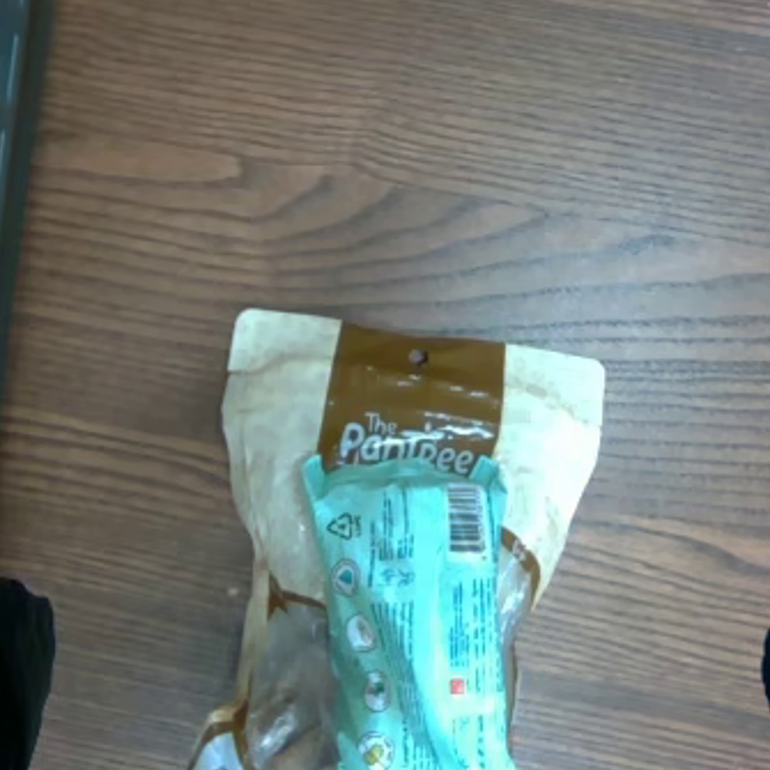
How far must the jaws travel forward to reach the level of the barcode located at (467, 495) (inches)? 6.1 inches
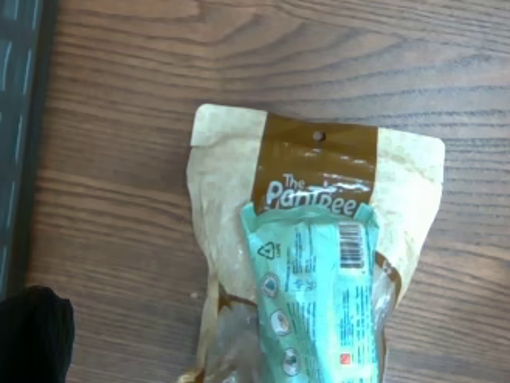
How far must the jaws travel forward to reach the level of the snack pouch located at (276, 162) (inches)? 7.3 inches
